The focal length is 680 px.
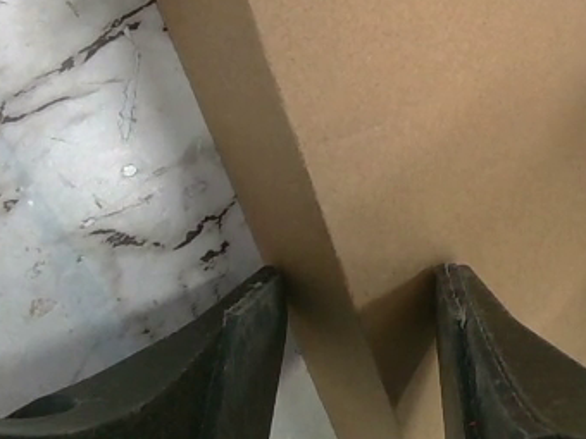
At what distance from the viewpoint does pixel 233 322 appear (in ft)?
0.36

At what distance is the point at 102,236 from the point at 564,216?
0.11 meters

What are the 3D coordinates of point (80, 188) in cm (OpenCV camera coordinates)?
(-3.8, -0.6, 12.7)

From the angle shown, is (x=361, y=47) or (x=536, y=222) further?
(x=536, y=222)

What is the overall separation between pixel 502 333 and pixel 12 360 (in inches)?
3.30

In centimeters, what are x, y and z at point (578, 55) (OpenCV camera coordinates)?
(7.2, -4.2, 16.2)

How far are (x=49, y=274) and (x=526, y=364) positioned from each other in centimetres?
8.4

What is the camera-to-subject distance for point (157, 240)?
0.452 ft

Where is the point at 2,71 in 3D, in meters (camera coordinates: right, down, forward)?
(-0.047, -0.024, 0.117)

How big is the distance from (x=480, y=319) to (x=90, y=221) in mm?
72

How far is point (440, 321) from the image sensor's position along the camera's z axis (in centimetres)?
13.0

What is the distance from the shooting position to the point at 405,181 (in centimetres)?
13.3

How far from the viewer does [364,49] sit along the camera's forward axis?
12.1 centimetres

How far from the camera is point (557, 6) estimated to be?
0.503 feet

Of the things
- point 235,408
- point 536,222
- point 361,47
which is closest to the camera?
point 235,408

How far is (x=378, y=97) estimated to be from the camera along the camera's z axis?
125 millimetres

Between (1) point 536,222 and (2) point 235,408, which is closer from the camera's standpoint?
(2) point 235,408

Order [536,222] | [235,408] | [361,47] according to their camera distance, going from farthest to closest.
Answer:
[536,222], [361,47], [235,408]

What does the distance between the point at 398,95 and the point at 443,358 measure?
5.0 centimetres

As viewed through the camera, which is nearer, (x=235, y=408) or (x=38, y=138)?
(x=235, y=408)

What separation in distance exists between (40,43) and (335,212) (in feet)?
0.19

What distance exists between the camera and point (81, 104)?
12.5 centimetres

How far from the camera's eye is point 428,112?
133mm
